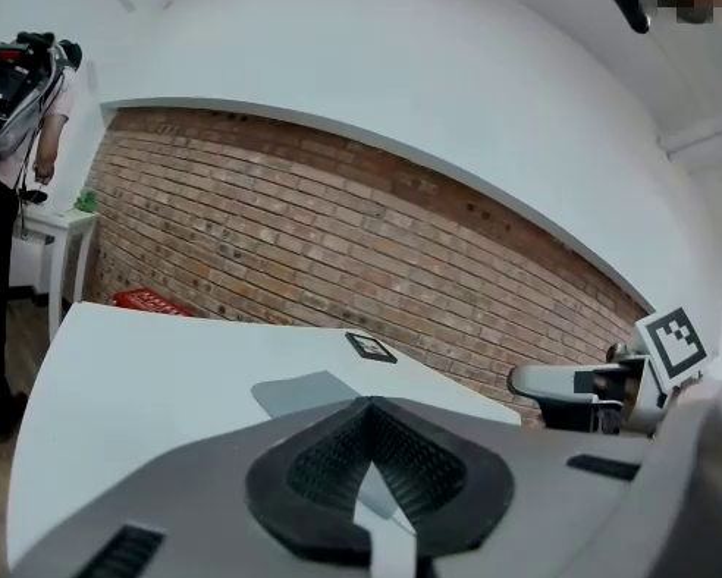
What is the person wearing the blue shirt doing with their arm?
The shirt is light pink, not blue; the arm hangs down.
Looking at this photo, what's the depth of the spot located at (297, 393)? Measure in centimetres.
31.1cm
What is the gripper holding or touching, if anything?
A thin, pale, flat strip appears to be between the gripper's fingers, but it's unclear what it is.
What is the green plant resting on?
A small white table
